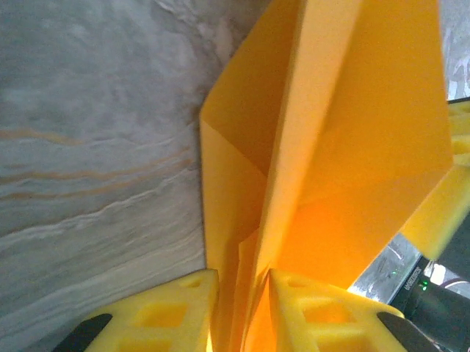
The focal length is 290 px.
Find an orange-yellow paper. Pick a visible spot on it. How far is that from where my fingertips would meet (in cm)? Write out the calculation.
Where the fingertips would meet: at (242, 284), depth ≈ 9.3 cm
Orange-yellow paper: at (325, 139), depth ≈ 9.5 cm
Forward = object depth - fingertip depth = 9.5 - 9.3 = 0.2 cm
Right of the fingertips ≈ 2.8 cm
Down from the fingertips ≈ -4.7 cm
Straight-line distance = √(forward² + right² + down²) = √(0.2² + 2.8² + (-4.7)²) = 5.5 cm
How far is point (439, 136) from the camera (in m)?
0.082
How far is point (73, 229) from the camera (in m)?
0.060
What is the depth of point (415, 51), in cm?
8.3
